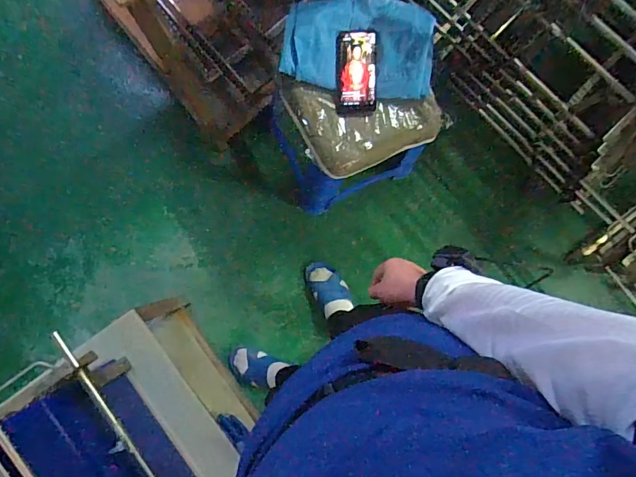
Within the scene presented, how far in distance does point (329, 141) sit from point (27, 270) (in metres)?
1.081

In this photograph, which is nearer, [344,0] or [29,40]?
[344,0]

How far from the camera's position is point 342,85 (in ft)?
3.083

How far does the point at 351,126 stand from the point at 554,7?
446 millimetres

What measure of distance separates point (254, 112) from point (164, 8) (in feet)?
1.316

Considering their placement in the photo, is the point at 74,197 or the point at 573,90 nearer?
the point at 573,90

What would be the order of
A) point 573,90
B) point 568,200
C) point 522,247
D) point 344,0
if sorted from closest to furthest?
1. point 344,0
2. point 573,90
3. point 568,200
4. point 522,247

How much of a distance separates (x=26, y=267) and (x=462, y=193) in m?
1.425

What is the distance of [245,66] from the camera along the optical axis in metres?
1.256

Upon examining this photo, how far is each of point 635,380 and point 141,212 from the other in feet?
4.402

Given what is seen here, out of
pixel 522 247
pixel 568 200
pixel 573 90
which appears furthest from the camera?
pixel 522 247

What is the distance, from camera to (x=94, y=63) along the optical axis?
51.47 inches

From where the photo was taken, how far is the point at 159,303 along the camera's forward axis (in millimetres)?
1149

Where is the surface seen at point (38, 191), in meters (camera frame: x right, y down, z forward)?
(-0.900, -0.150, 1.312)

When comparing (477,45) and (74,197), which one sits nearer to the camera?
(477,45)

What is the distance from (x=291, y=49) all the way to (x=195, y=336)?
31.47 inches

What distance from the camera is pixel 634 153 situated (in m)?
1.080

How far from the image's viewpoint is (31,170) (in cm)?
130.6

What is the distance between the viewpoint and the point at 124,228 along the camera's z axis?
4.431 ft

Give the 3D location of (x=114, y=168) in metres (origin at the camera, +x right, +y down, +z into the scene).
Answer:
(-0.662, -0.229, 1.347)

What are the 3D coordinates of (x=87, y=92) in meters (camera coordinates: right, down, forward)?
(-0.746, -0.470, 1.330)

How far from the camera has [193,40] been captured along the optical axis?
4.144 ft

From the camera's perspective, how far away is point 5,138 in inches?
50.29
